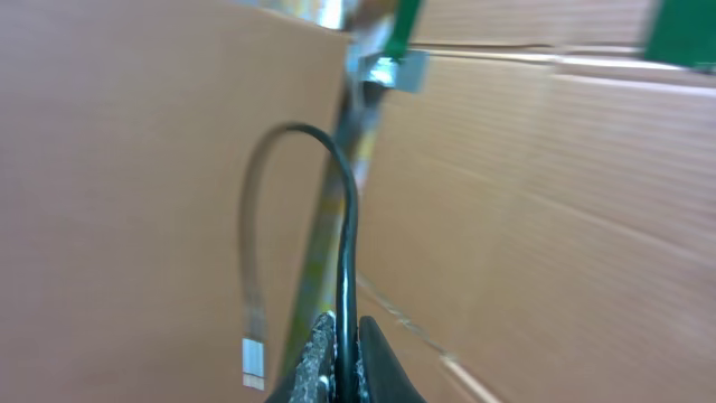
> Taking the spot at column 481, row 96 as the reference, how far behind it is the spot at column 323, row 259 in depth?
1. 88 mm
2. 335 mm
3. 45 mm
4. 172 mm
4
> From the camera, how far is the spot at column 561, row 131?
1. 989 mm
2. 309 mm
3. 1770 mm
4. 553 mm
2
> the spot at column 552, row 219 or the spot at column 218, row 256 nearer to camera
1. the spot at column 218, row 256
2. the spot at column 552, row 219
2
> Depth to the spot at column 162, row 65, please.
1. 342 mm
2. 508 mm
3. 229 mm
1
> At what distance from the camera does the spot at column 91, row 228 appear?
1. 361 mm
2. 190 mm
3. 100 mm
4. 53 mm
1
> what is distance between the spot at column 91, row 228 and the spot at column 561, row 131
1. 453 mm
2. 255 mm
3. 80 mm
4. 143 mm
1
